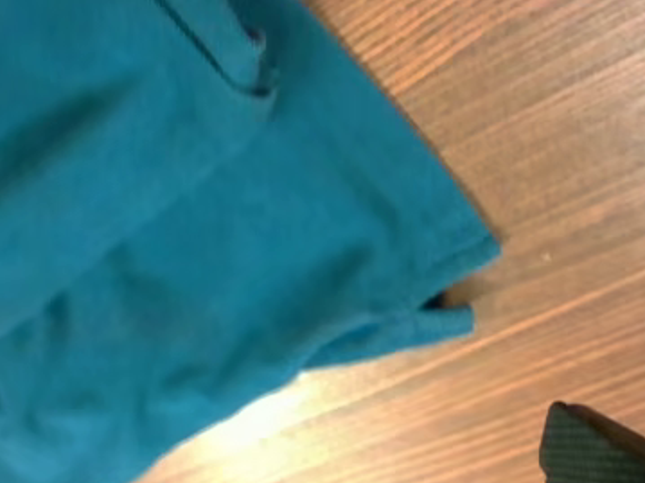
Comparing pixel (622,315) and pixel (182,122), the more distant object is pixel (622,315).
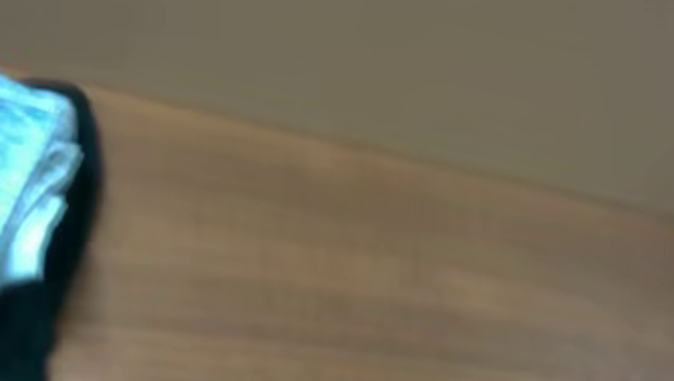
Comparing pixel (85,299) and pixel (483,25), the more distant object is pixel (483,25).
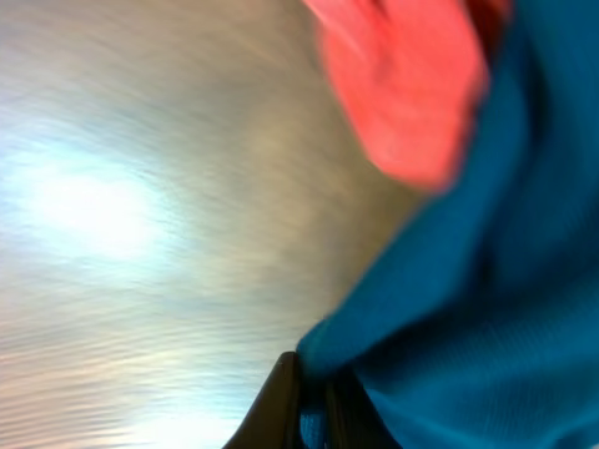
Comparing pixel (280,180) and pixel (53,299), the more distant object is pixel (53,299).
